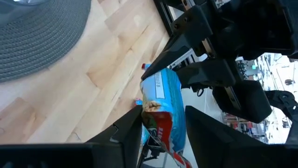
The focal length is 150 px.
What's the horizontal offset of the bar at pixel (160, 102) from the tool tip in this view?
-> 0.3 cm to the left
